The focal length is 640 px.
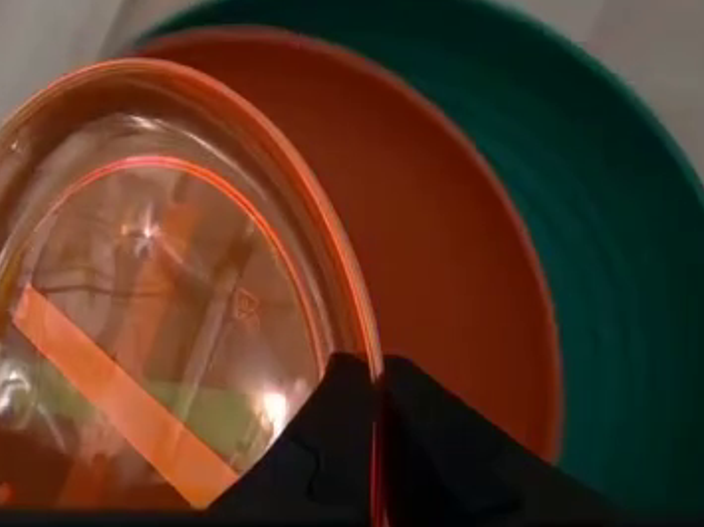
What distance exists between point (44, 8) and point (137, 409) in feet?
0.752

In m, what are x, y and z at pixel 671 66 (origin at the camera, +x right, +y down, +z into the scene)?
(0.112, -0.069, 0.231)

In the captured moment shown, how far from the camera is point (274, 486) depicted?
62 millimetres

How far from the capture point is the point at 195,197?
0.139m

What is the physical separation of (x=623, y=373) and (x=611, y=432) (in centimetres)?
2.1

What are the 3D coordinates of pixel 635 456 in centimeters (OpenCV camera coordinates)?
(9.7, 6.6, 22.3)

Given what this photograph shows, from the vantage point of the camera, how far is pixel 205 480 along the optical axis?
0.435ft

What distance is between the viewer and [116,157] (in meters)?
0.146

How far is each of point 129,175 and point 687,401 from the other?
19.0 cm

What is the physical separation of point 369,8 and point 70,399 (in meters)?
0.173

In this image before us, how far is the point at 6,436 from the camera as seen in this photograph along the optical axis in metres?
0.153

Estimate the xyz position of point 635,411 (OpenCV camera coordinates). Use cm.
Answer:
(9.7, 5.1, 22.3)

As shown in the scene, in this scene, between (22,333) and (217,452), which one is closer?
(217,452)

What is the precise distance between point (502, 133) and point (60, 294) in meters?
0.160

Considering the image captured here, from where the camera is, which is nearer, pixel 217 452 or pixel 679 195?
pixel 217 452

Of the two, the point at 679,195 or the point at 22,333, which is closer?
the point at 22,333

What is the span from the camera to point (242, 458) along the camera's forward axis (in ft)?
0.428

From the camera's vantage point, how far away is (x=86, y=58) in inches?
11.13

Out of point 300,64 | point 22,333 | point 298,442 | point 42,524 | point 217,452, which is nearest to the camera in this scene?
point 42,524

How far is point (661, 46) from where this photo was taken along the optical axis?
0.232 metres

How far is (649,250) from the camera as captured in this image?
0.223 m

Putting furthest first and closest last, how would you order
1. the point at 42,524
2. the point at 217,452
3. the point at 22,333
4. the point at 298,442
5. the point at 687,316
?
the point at 687,316, the point at 22,333, the point at 217,452, the point at 298,442, the point at 42,524
